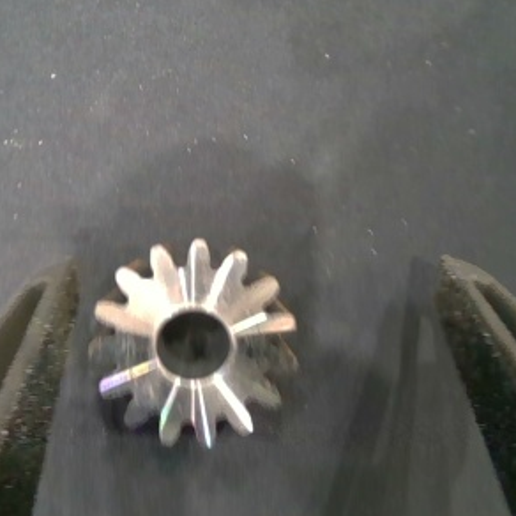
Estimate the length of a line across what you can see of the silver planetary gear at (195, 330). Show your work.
True size ~ 4.1 cm
Endpoints: (191, 245), (201, 442)
Apparent size = sqrt((201 - 191)**2 + (442 - 245)**2) = 197 px
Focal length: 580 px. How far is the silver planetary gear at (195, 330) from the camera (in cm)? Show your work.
Depth = focal length * true size / apparent size = 580 * 4.1 / 197 = 12.1 cm
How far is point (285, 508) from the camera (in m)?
0.148
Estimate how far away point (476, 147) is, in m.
0.137
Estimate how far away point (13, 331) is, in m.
0.104
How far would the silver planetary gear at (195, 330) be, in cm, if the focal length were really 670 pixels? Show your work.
Depth = focal length * true size / apparent size = 670 * 4.1 / 197 = 13.9 cm
